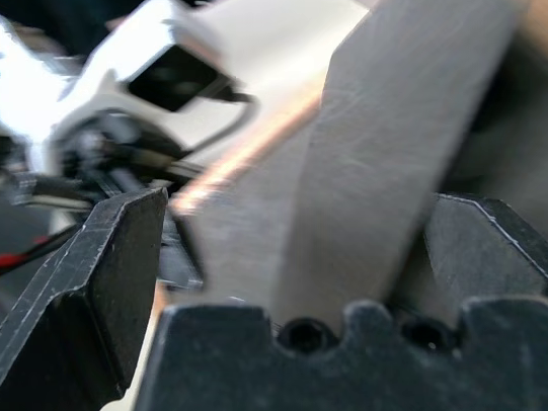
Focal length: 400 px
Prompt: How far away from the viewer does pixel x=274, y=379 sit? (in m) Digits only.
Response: 0.047

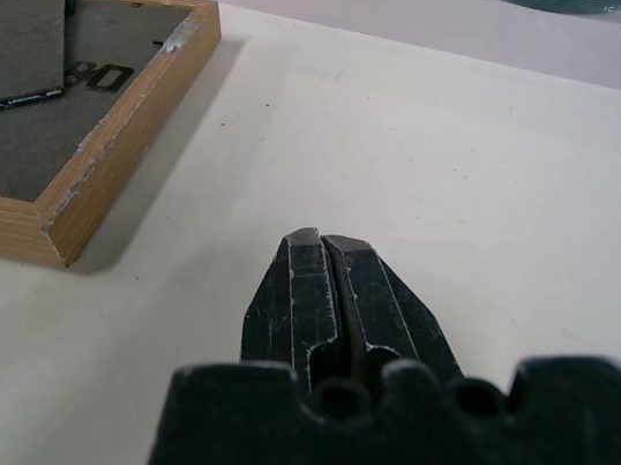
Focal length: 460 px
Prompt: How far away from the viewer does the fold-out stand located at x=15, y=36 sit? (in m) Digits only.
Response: 0.184

